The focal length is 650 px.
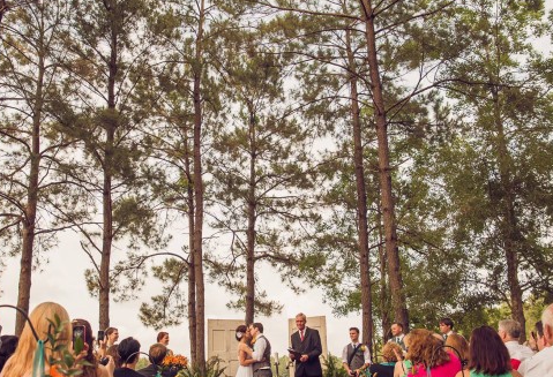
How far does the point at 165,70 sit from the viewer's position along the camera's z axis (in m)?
15.1

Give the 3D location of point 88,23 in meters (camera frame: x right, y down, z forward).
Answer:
(-3.96, -3.47, 13.57)

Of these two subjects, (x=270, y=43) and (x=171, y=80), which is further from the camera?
(x=171, y=80)

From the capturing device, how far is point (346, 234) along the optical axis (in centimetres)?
2122

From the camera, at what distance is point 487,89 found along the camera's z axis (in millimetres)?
11706

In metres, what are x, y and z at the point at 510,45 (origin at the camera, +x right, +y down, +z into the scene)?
(6.87, -4.20, 19.20)

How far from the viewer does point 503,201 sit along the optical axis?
16.1 m

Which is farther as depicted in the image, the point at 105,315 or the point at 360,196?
the point at 360,196

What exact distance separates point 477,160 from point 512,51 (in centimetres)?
467

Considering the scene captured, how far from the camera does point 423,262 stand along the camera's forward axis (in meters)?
15.5

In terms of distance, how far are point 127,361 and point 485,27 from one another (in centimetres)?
943

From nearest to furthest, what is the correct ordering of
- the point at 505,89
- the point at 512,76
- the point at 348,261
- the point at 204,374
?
the point at 505,89 < the point at 204,374 < the point at 512,76 < the point at 348,261

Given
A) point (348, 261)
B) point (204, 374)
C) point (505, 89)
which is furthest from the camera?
point (348, 261)

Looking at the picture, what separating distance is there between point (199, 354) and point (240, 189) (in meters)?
4.68

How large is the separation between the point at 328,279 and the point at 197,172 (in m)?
6.41

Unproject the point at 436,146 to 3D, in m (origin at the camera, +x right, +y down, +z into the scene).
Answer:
(3.16, -0.82, 12.85)

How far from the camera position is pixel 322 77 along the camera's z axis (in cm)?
1455

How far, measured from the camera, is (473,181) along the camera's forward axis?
16251 mm

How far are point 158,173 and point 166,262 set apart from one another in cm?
305

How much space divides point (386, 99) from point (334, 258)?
6944 millimetres

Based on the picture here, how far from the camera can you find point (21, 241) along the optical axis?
45.9 ft

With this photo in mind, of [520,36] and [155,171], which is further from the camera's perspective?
[520,36]

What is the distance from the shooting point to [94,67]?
13.8m
